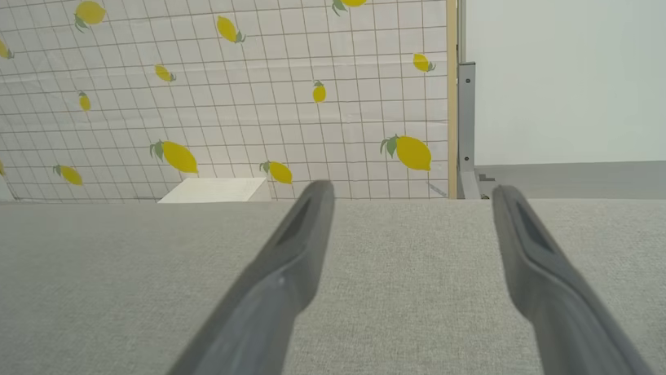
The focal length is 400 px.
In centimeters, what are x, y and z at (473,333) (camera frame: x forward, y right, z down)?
(26.9, 9.5, 9.9)

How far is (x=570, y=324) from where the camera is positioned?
0.07 metres

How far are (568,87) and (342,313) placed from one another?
919 millimetres

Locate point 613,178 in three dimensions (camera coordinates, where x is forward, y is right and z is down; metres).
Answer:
(1.018, 0.782, -0.022)

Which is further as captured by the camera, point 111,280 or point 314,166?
point 314,166

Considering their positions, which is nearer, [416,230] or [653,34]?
[416,230]

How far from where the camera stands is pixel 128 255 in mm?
416

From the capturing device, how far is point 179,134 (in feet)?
3.47

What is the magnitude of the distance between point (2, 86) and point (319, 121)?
0.83 m

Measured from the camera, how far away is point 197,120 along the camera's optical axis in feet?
3.37

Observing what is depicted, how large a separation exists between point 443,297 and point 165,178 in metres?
0.99

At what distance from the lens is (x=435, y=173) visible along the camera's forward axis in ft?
3.10

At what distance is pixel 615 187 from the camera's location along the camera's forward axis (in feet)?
3.36

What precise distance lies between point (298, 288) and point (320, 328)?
0.731ft

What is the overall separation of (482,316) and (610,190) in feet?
3.30

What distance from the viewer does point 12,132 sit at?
1.18 metres

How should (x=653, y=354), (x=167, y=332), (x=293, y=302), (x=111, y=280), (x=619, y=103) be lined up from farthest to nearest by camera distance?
(x=619, y=103)
(x=111, y=280)
(x=167, y=332)
(x=653, y=354)
(x=293, y=302)

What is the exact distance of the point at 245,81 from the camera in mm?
944

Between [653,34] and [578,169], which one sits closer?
[653,34]

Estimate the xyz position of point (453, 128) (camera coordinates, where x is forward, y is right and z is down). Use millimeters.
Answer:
(878, 273, -133)

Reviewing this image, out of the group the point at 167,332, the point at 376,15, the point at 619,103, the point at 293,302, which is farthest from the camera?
the point at 619,103

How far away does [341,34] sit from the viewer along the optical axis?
840mm

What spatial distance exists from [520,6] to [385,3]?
345 millimetres
